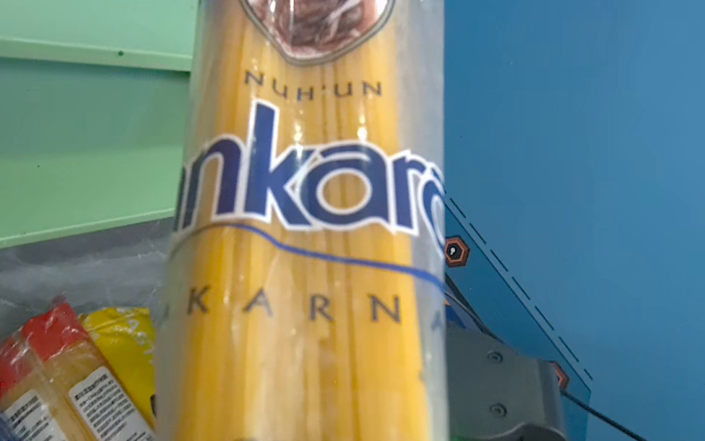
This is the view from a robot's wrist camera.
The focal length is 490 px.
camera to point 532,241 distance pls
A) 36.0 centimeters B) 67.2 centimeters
B
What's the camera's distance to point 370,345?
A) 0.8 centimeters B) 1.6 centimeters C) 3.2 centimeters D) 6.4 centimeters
D
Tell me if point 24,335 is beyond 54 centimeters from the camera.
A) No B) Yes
A
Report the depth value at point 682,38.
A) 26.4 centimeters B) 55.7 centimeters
B
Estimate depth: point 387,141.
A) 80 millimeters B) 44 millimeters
A
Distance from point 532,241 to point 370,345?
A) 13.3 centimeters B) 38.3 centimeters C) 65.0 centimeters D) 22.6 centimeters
C
